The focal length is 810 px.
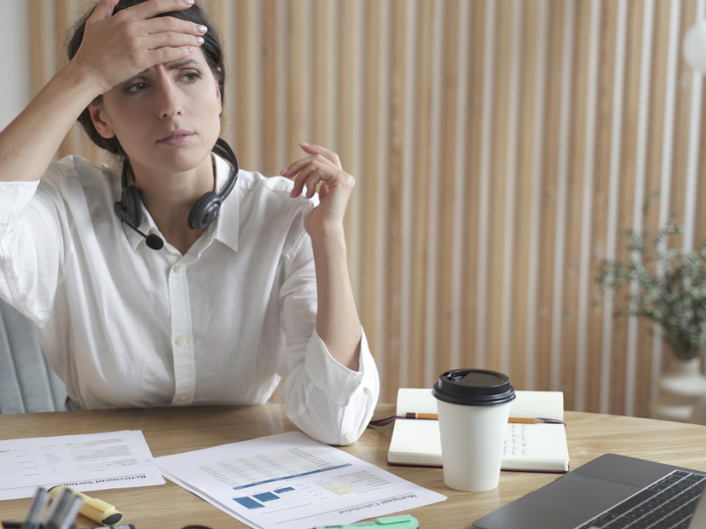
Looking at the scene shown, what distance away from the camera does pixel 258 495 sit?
3.37 feet

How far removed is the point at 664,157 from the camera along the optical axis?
312 cm

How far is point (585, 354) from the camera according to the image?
3.20 m

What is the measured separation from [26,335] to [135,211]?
25.1 inches

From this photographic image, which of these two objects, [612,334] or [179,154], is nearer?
[179,154]

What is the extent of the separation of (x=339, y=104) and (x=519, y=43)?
2.34 ft

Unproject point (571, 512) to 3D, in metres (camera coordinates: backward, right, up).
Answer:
(-0.98, 0.26, -0.30)

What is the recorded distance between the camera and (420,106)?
309cm

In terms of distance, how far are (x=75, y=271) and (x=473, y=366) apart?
2016 mm

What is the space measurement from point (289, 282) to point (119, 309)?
1.04 ft

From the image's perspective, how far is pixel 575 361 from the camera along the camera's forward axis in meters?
3.21

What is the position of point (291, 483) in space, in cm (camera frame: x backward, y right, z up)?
(-107, -8, -29)

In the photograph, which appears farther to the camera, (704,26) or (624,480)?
(704,26)

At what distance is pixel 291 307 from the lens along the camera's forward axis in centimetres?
146

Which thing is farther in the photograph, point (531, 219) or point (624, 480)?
point (531, 219)

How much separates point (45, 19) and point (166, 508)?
2578 mm

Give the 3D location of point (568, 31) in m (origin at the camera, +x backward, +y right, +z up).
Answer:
(-3.03, 0.80, 0.87)

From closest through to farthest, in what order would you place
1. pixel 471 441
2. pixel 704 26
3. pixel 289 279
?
pixel 471 441
pixel 289 279
pixel 704 26

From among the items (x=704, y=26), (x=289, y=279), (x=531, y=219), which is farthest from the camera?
(x=531, y=219)

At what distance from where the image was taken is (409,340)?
3.22 metres

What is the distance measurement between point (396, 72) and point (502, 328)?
1.08 metres

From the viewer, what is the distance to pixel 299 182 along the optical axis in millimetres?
1457

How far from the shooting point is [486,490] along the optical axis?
107 centimetres
